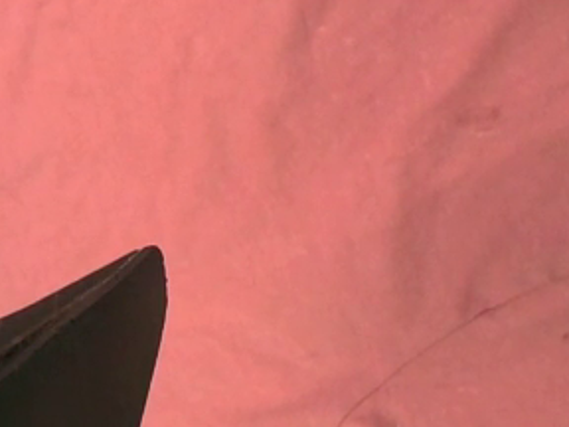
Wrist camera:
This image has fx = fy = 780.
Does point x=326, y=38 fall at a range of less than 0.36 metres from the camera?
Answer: Yes
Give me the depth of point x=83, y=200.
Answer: I'd say 0.332 metres.
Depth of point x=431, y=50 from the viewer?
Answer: Close to 0.257 metres.
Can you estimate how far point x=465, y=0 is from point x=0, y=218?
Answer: About 0.219 metres apart.
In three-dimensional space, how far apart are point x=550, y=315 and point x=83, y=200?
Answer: 0.191 metres or so.
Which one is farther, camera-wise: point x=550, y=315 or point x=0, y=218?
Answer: Point x=0, y=218 is deeper.
